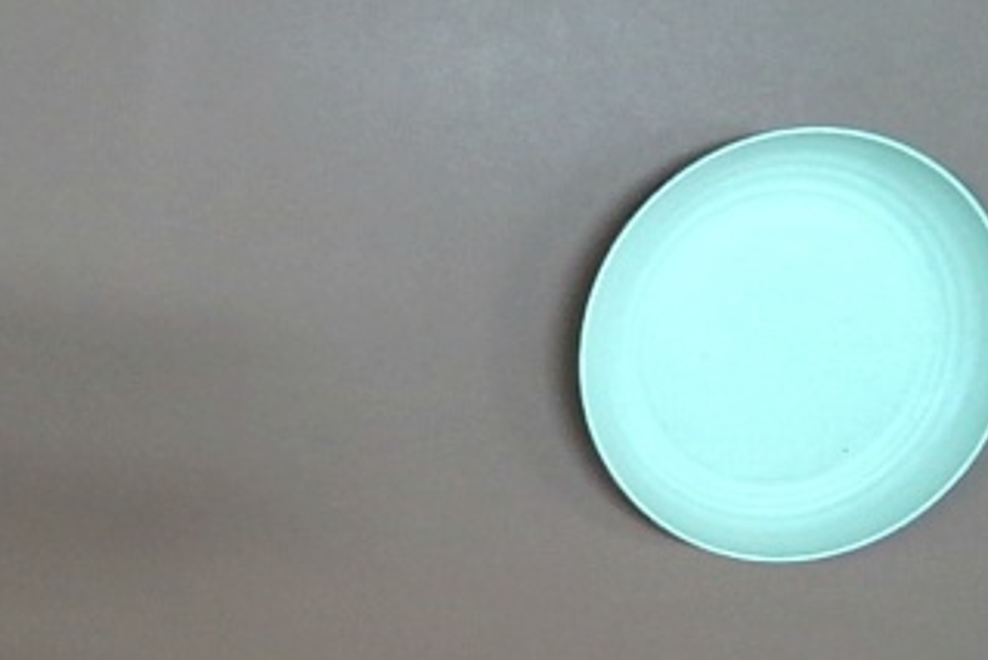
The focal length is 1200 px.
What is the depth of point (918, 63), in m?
0.600
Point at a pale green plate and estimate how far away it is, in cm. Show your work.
Pixel: (803, 317)
Edges: (799, 131), (799, 559)
Span in the image = 559 − 131 = 428 px
Real span ≈ 22.6 cm
Distance from the camera = focal length × real span ÷ span in the image = 1200 × 22.6 ÷ 428 = 63.4 cm
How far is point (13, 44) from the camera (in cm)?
60.1
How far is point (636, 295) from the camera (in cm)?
62.4
